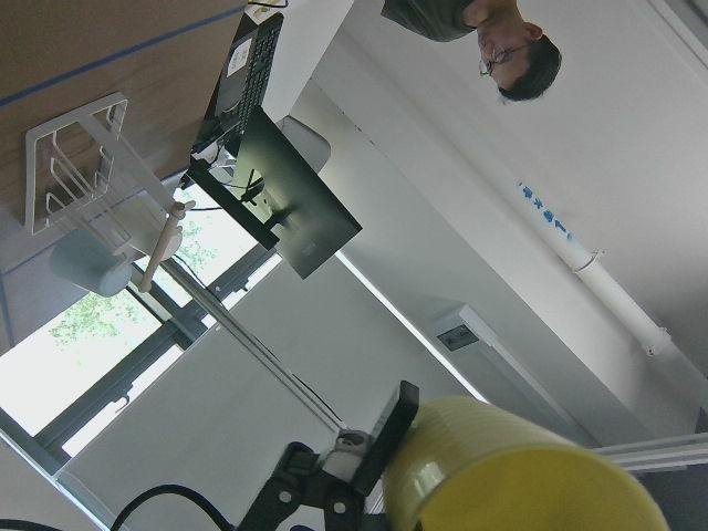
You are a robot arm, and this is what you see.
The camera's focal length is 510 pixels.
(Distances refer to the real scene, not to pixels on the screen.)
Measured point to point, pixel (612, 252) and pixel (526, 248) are 0.6 m apart.
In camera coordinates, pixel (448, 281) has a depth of 2.6 m.
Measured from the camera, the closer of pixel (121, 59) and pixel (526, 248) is pixel (121, 59).
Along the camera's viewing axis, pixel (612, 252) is 2.8 m out.
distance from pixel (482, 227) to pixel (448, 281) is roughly 0.3 m
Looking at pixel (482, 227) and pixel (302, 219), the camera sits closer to pixel (302, 219).
